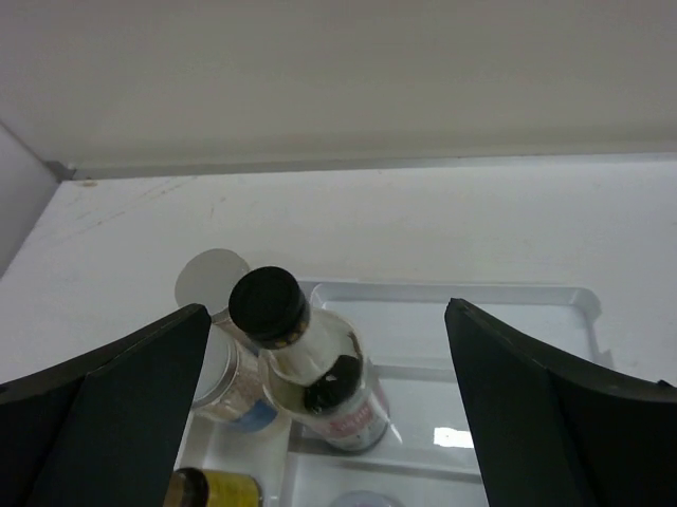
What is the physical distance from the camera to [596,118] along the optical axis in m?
0.465

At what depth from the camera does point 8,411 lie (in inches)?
2.39

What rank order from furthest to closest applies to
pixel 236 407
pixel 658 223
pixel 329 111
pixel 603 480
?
1. pixel 329 111
2. pixel 658 223
3. pixel 236 407
4. pixel 603 480

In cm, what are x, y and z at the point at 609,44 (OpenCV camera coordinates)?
(25.6, -20.2, 39.1)

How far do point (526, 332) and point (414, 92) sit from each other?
11.27 inches

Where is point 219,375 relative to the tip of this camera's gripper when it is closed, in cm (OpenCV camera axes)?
(-7.4, 5.8, 12.1)

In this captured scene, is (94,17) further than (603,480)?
Yes

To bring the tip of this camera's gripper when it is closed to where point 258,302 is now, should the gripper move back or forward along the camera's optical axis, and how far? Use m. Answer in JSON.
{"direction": "forward", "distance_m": 0.029}

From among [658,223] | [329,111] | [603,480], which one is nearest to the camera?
[603,480]

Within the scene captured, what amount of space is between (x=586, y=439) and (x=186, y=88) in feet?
1.848

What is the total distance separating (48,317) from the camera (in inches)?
20.43

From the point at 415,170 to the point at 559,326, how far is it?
0.823 feet

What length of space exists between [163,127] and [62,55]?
137mm

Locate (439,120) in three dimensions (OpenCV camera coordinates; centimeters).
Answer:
(12.0, -16.5, 50.2)

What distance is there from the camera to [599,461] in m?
0.061

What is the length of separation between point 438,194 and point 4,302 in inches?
22.95

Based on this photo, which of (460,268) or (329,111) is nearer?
(460,268)

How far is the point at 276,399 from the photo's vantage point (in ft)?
0.772

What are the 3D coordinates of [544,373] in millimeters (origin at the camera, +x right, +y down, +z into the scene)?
(40, 23, 80)

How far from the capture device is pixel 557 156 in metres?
0.502

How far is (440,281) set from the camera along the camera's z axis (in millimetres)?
440

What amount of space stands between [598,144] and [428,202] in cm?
21.5

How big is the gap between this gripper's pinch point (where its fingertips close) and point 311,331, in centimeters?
5.4

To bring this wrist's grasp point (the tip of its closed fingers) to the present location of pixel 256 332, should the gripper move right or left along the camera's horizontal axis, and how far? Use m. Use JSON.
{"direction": "left", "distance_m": 0.030}

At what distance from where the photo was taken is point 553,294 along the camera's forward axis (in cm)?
38.5

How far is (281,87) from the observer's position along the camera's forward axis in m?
0.493

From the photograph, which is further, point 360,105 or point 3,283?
point 3,283
